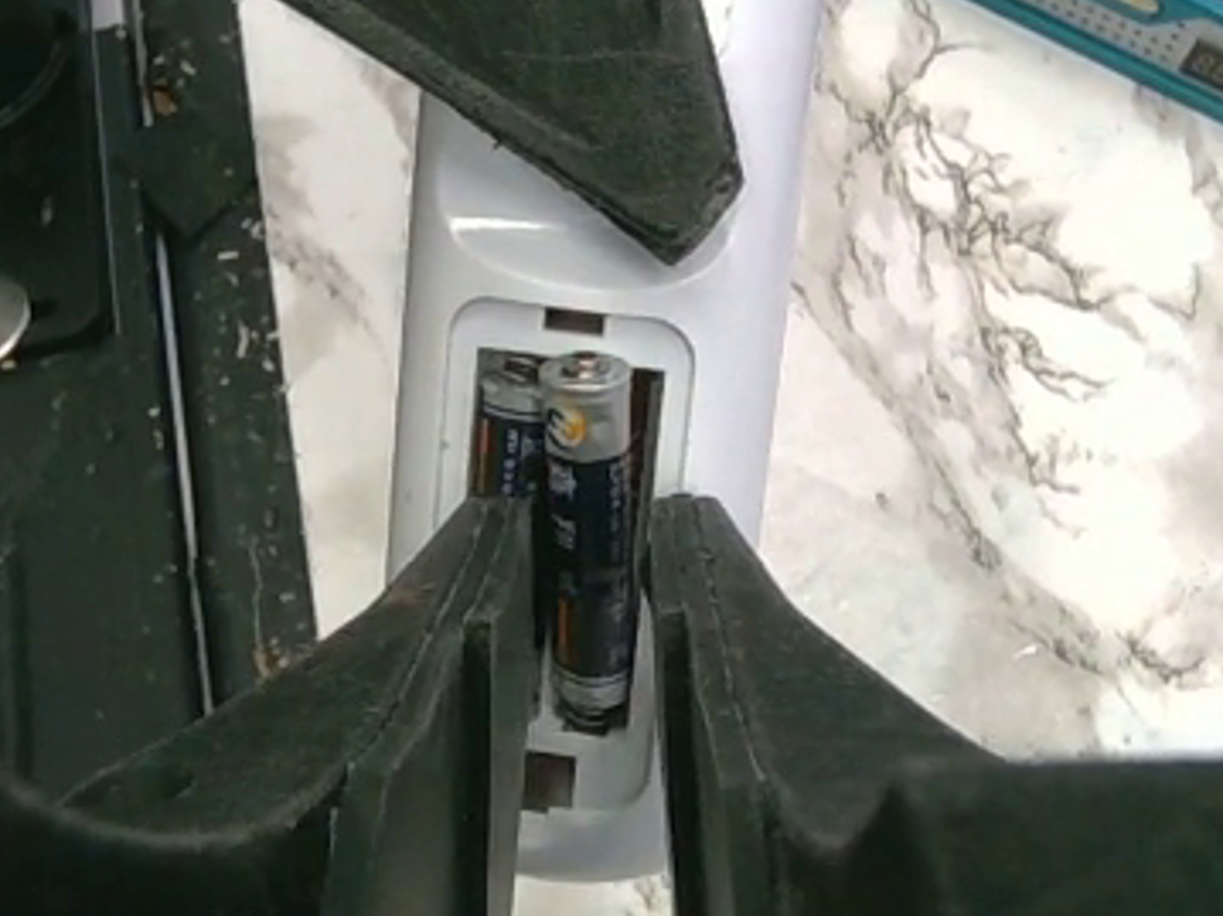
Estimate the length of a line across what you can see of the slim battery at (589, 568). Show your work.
Physical size ≈ 4.4 cm
Endpoints: (585, 352), (592, 730)
Size in the image = √((592 - 585)² + (730 - 352)²) = 378 px
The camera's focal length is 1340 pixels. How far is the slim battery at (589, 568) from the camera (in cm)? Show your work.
Depth = focal length · physical size / size in the image = 1340 · 4.4 / 378 = 15.6 cm
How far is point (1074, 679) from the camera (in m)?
0.333
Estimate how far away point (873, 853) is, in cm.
4.1
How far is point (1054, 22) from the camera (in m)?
0.407
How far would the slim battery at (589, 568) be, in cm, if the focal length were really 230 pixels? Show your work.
Depth = focal length · physical size / size in the image = 230 · 4.4 / 378 = 2.7 cm
